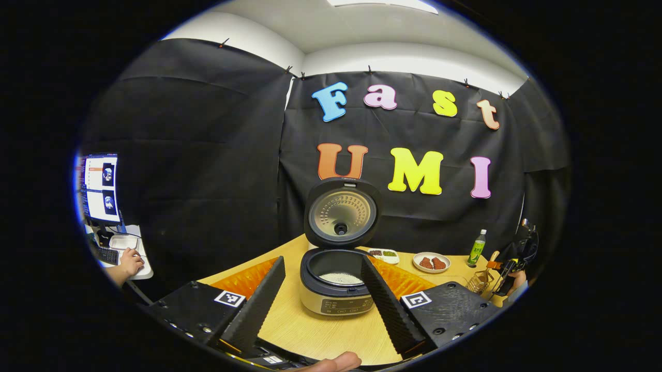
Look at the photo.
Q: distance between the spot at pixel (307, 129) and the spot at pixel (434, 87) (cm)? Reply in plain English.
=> Between the spot at pixel (307, 129) and the spot at pixel (434, 87), the distance is 102.7 cm.
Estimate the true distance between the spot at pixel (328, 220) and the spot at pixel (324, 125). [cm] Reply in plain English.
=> From the spot at pixel (328, 220) to the spot at pixel (324, 125) it is 83.6 cm.
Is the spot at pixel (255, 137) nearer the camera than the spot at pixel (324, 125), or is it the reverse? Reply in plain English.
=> Depth-wise, of the spot at pixel (255, 137) and the spot at pixel (324, 125), the nearer is the spot at pixel (255, 137).
